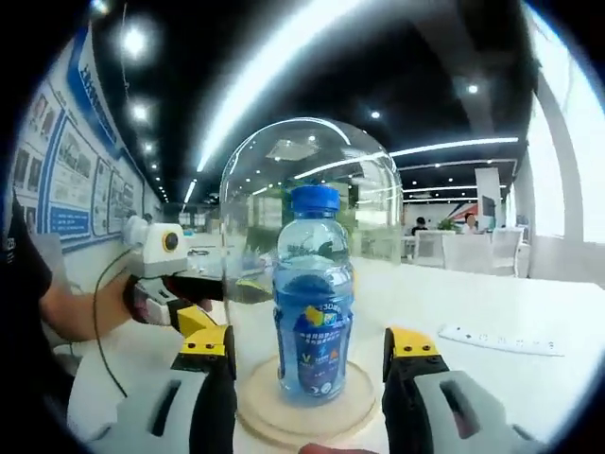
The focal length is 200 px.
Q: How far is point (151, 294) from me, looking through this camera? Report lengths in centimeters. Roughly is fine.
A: I'd say 14 cm.
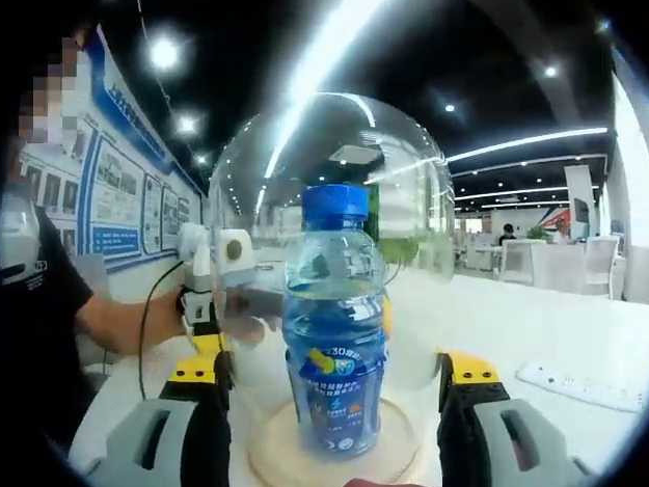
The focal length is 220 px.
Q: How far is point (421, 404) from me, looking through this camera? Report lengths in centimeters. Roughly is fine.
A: I'd say 19 cm.
